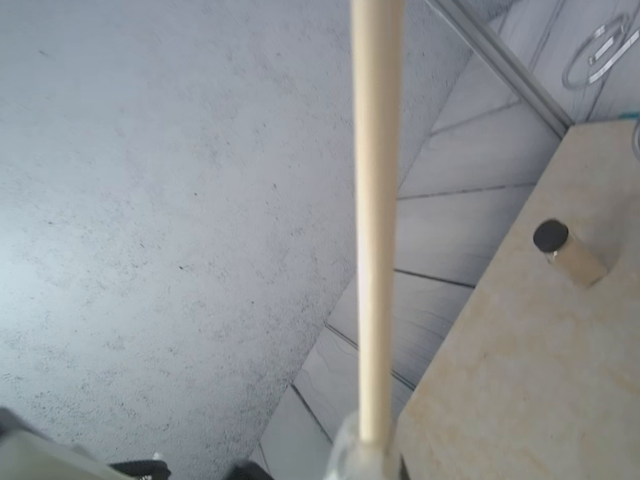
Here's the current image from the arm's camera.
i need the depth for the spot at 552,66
about 0.559 meters
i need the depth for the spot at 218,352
about 0.621 meters
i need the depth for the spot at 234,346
about 0.623 meters
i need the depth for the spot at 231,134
about 0.569 meters
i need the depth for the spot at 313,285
about 0.629 meters
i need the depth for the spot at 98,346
about 0.587 meters
